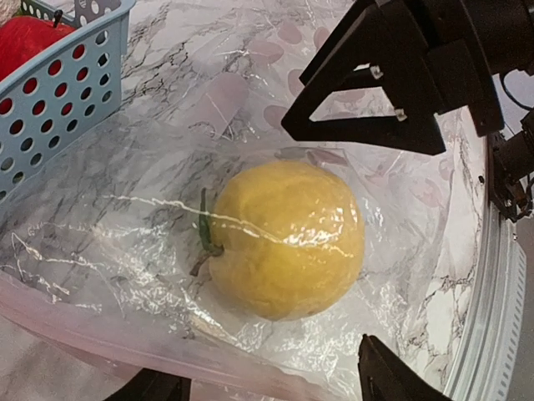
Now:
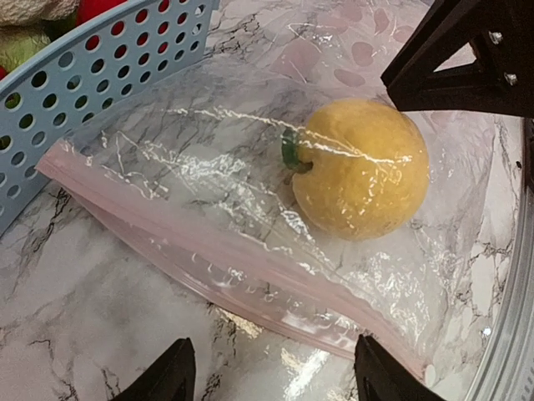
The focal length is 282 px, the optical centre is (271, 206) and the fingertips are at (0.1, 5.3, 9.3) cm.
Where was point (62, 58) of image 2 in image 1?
out of view
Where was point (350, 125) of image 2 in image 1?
[263, 203]
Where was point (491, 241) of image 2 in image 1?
[450, 273]
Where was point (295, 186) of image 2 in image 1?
[211, 269]
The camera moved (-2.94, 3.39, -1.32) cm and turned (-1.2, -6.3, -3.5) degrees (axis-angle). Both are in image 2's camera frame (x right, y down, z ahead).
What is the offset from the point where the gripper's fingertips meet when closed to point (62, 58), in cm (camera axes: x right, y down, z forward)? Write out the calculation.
In image 1: out of view, so can't triangulate
Estimated depth ≈ 8.6 cm
Right of the camera ≈ -9.0 cm
Down from the camera ≈ -6.3 cm
From the fingertips = (right, down, depth) − fingertips = (-9.0, -6.3, 8.6) − (0.1, 5.3, 9.3) = (-9.1, -11.6, -0.7) cm
Would the fingertips close on that exact spot? no
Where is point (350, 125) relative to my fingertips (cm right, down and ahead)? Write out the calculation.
In image 1: (263, 203)
Lens distortion: small
With the camera's turn undone = (263, 203) rotated by (1.2, 6.3, 3.5) degrees = (294, 198)
Disparity in y = 198 − 125 = 73 px
Pixels from centre = 198 − 206 = -8 px
Depth = (focal length × move down − pixels from centre × move ahead) / disparity = (282 × 3.39 − (-8) × (-1.32)) / 73 = (955.98 − 10.56) / 73 = 945.42 / 73 = 13.0 cm
Right of the camera ≈ 3.8 cm
Down from the camera ≈ -3.9 cm
From the fingertips = (right, down, depth) − fingertips = (3.8, -3.9, 13.0) − (0.1, 5.3, 9.3) = (3.7, -9.2, 3.7) cm
Would the fingertips close on that exact spot? no
